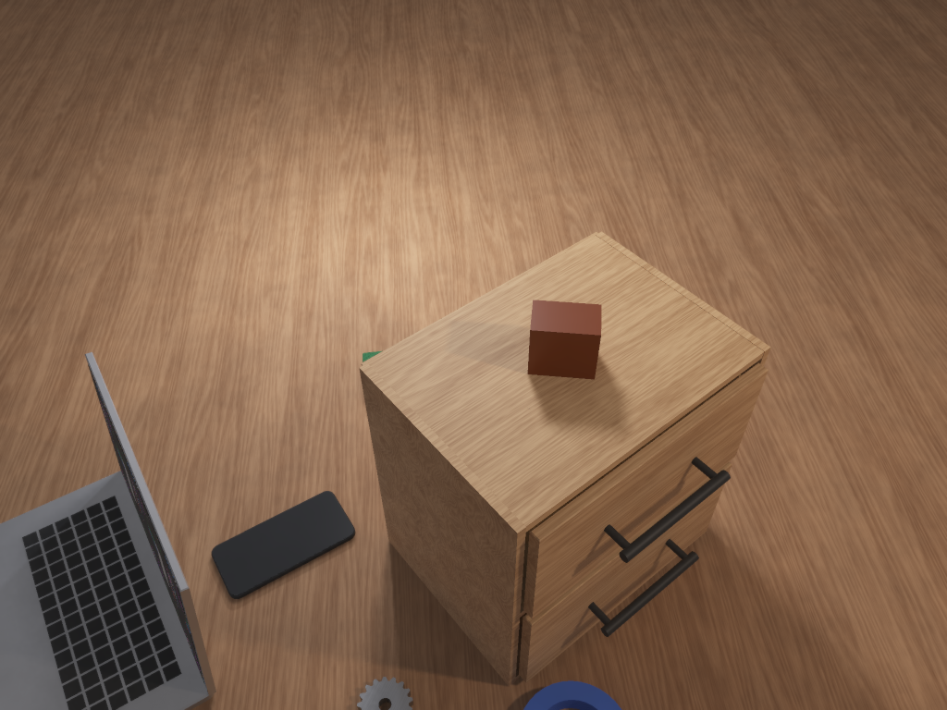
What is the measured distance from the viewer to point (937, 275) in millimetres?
1294

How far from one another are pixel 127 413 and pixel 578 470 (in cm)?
72.3

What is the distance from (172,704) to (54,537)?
275 mm

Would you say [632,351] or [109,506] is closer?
[632,351]

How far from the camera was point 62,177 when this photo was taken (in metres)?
1.504

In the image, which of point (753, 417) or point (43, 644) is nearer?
point (43, 644)

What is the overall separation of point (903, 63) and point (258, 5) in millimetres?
1508

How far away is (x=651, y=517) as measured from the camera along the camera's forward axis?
792mm

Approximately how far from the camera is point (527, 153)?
1.541 meters

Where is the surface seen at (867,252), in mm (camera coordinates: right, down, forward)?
(651, -169, 1333)

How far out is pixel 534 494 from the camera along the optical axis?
65.3 cm

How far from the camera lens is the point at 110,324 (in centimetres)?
123.9

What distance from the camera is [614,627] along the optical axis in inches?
32.02

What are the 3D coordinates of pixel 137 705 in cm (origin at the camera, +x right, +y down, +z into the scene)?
(-34.9, 36.4, 83.7)

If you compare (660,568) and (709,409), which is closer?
(709,409)

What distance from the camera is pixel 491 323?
787 millimetres

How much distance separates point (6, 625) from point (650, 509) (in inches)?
28.21

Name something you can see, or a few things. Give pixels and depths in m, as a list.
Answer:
- phone (282, 544): 0.968 m
- block (564, 339): 0.702 m
